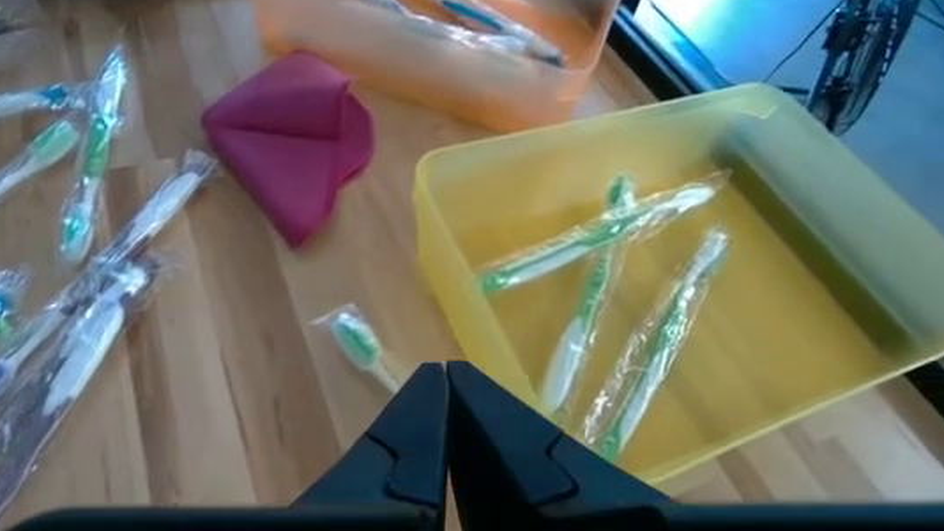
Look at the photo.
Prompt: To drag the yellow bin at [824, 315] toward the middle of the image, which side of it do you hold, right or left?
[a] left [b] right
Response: [a] left

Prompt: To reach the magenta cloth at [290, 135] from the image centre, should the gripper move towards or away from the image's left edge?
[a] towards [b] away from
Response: [a] towards

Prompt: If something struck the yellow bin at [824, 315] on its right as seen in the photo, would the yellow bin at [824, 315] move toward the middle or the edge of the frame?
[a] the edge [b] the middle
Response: [b] the middle

